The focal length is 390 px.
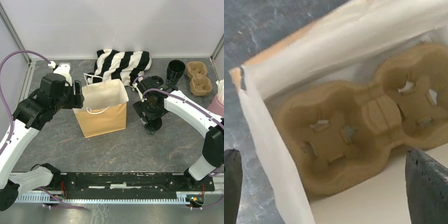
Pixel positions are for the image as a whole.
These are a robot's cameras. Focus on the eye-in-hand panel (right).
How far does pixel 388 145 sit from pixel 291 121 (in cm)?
10.0

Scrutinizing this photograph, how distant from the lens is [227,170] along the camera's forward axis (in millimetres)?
125

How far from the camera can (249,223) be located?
41.5 cm

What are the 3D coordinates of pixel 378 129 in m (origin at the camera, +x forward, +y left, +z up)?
(0.391, -0.042, -0.017)

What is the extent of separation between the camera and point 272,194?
0.419 metres

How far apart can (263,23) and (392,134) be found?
0.188 m

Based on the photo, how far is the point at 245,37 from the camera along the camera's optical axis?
16.78 inches

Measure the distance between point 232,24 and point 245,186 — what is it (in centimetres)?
17.8

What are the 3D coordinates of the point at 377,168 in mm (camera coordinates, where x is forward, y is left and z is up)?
(385, -41, -56)

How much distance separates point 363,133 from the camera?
40.0cm

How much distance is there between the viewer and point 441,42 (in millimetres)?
389

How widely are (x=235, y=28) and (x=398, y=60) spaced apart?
0.182 m

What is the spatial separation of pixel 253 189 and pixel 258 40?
0.163 m

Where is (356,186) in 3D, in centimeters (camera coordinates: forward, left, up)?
(38.0, -1.9, -7.2)

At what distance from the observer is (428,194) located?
4.51 inches

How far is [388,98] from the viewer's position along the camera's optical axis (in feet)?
1.298

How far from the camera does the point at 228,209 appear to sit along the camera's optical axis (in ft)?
0.414

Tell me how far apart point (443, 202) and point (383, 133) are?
29.3 cm
